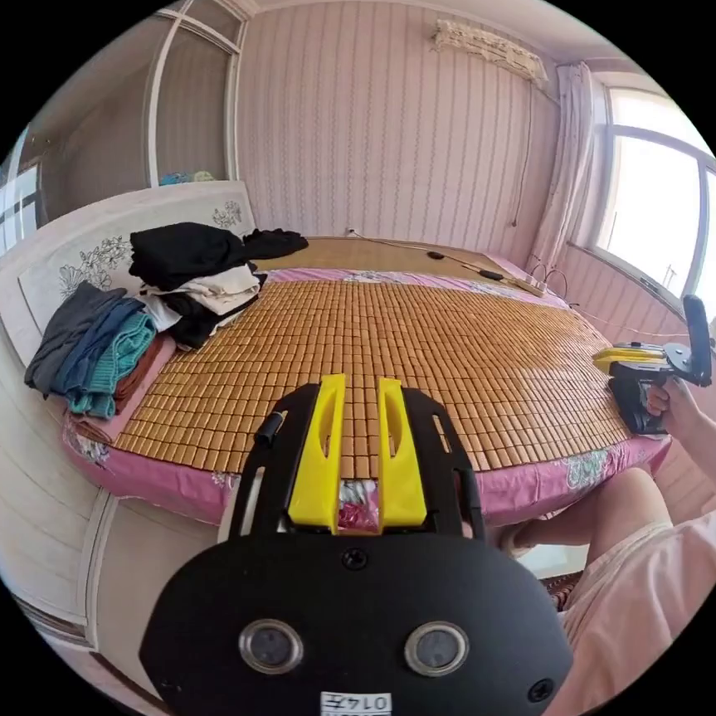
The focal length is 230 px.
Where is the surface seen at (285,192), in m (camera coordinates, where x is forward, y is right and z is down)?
(2.103, -0.774, -1.778)

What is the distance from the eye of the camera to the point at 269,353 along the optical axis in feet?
2.351

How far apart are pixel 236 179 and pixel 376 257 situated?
1.778 meters

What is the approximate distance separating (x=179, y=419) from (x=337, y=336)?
0.555m

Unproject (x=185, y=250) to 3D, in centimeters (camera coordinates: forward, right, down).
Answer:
(55.3, -51.8, -33.3)

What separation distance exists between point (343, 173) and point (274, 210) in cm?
83.6

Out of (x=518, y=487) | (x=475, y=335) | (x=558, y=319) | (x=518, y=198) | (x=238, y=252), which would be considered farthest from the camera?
(x=518, y=198)

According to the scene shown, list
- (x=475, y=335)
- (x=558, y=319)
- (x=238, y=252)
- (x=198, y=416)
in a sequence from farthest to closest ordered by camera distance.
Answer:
(x=558, y=319) → (x=475, y=335) → (x=238, y=252) → (x=198, y=416)

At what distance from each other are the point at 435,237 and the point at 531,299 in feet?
4.762

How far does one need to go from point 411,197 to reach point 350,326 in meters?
2.103

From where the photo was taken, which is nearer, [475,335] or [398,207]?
[475,335]

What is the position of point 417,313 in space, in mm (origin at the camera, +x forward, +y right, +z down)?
(987, 258, -196)

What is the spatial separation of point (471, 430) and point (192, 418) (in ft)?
2.328

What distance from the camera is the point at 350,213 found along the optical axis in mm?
2259

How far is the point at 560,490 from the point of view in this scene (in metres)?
0.403

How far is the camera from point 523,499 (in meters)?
0.399

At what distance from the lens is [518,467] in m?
0.429

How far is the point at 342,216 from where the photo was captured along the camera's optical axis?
2.284m

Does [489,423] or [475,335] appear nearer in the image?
[489,423]

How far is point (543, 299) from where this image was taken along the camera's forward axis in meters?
1.374

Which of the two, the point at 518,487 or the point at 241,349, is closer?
the point at 518,487

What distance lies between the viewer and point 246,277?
2.496 feet

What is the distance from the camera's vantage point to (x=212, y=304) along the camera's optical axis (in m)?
0.639
